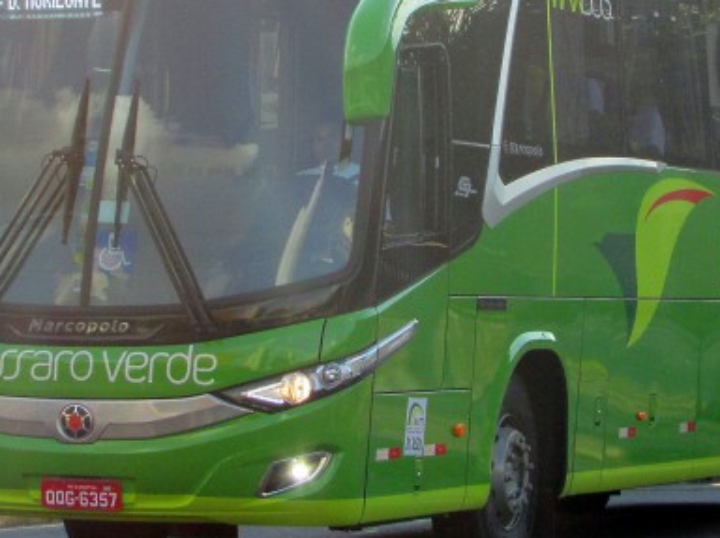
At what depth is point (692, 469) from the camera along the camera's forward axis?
15.3m

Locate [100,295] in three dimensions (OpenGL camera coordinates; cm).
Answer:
(-120, -12, -1102)

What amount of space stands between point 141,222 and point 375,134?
3.82 feet

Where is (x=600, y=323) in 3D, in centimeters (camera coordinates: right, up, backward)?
(140, -32, -1384)

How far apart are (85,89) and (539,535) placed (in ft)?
12.9

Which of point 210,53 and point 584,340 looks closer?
point 210,53

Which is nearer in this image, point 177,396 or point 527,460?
point 177,396

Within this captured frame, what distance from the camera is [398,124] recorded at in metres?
11.3

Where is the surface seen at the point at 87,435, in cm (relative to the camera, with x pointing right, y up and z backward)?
(-125, -76, -1094)

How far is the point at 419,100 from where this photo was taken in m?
11.5

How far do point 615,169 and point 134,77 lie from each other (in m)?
3.78

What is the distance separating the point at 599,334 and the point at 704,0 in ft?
10.2

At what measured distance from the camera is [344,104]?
10581 millimetres

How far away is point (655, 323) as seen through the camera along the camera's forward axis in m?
14.7

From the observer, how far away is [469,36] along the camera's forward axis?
1212 cm

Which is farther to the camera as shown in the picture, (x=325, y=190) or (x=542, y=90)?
(x=542, y=90)

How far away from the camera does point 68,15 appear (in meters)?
11.6

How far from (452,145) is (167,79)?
150 centimetres

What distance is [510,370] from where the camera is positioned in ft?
41.4

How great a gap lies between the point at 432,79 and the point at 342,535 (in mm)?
5459

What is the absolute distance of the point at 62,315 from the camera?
11.1 meters
